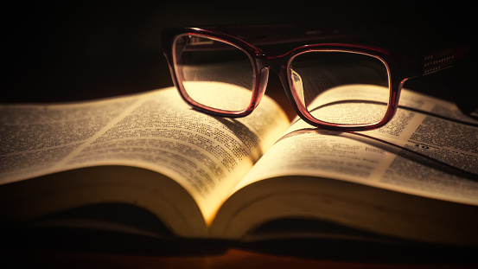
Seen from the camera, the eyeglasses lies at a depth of 0.319 m.
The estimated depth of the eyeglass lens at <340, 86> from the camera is 0.337 m.
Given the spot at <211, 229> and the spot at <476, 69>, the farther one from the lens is the spot at <476, 69>.
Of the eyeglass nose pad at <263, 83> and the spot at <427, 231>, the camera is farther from the eyeglass nose pad at <263, 83>.
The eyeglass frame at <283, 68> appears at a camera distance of 0.317 m.
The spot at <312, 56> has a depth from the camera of 0.311 m.
